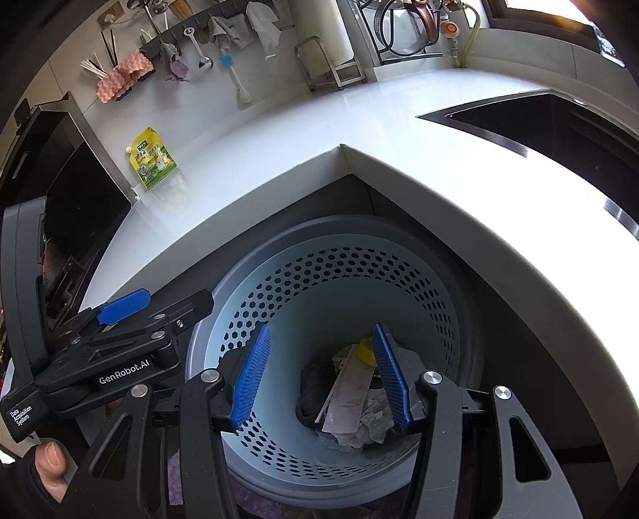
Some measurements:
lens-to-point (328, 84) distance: 0.545 meters
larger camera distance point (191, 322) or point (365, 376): Point (365, 376)
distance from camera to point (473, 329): 0.133 meters
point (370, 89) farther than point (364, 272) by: 0.119 meters
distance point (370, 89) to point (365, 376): 0.540 meters
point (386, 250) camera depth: 0.246 meters
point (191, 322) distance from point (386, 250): 0.191 meters
